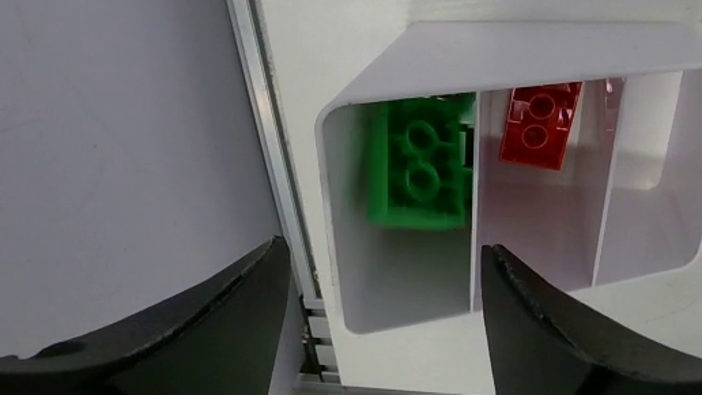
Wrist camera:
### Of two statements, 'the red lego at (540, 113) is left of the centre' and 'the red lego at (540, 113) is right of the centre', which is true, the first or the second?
the second

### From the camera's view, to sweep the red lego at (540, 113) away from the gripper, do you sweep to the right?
yes

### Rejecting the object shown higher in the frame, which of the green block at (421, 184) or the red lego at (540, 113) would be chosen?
the green block

